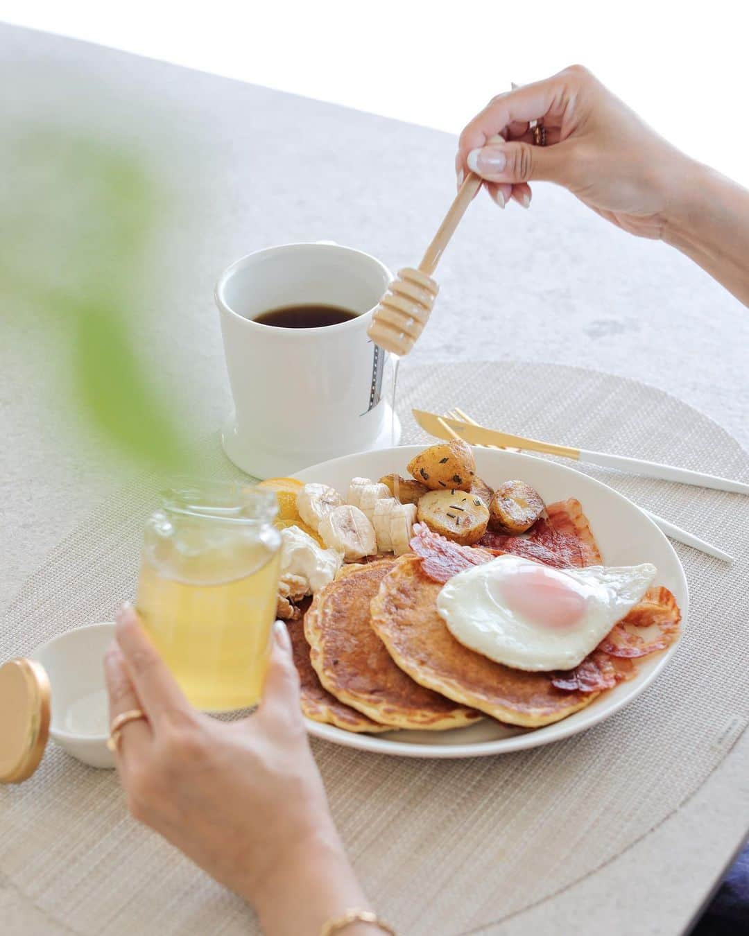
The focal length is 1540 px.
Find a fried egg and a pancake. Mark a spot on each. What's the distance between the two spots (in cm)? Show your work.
Fried egg: pixel (538, 609), depth ≈ 79.3 cm
Pancake: pixel (458, 661), depth ≈ 78.0 cm
Difference across the image ≈ 4.9 cm
Depth difference = 79.3 − 78.0 = 1.3 cm
Straight-line distance = √(difference across the image² + depth difference²) = √(4.9² + 1.3²) = 5.1 cm
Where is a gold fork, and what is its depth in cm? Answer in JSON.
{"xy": [657, 521], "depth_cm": 93.0}
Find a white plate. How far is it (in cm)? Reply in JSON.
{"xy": [615, 550], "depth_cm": 89.2}
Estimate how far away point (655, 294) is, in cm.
125.2
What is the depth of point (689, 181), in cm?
101.4
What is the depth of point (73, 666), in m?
0.795
